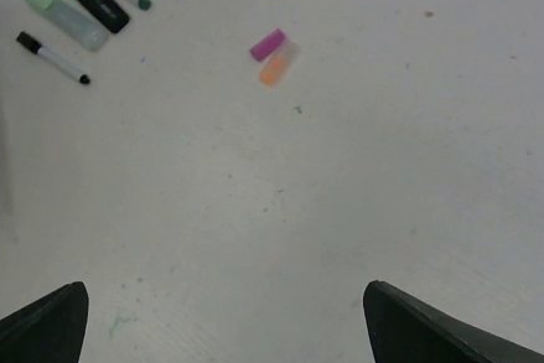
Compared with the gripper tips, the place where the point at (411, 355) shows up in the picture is lower.
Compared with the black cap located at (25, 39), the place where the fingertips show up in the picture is lower.
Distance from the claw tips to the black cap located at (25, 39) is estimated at 43.9 cm.
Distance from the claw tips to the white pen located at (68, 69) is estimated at 38.6 cm.
